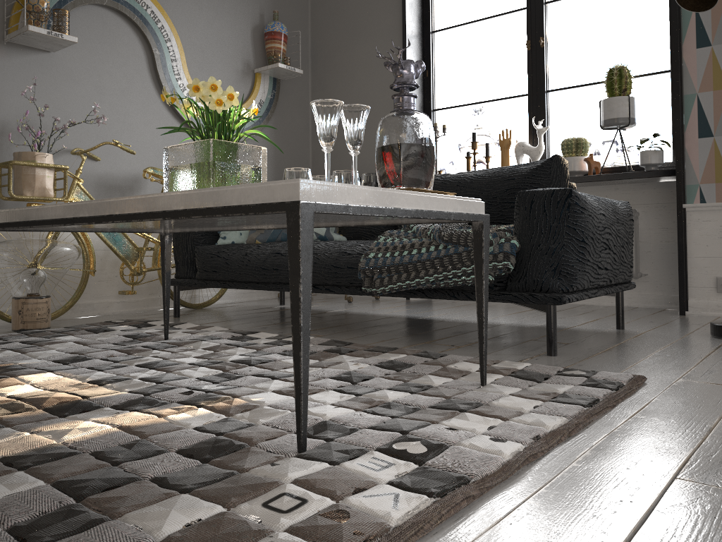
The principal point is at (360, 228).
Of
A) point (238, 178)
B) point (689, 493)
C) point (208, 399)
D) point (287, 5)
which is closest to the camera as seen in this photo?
point (689, 493)

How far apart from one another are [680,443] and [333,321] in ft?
7.08

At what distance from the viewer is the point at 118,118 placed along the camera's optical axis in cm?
378

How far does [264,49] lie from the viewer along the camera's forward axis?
4751mm

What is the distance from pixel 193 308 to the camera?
12.9 feet

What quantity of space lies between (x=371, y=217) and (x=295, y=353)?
0.54 metres

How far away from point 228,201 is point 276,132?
3.68 m

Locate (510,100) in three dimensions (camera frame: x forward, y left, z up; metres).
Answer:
(37.32, -8.92, 7.64)

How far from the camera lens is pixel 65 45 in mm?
3361

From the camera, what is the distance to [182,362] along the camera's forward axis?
2.02 metres

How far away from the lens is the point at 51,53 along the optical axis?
11.4 feet

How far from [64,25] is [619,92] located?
10.1 feet

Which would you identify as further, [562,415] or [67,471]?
[562,415]

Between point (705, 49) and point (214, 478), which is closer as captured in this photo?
point (214, 478)

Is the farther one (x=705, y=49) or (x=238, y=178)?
(x=705, y=49)

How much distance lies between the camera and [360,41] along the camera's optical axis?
15.8 feet

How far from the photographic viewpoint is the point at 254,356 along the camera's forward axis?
7.28 ft

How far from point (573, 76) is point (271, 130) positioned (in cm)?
3362

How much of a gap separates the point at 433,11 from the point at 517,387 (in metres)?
3.68

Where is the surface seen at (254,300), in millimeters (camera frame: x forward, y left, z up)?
(4496, 765, -523)

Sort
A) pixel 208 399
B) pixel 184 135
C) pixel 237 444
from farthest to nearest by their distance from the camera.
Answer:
pixel 184 135 > pixel 208 399 > pixel 237 444

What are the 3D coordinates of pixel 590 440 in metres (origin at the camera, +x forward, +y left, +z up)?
(1.22, -0.45, -0.42)

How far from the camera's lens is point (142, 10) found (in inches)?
153
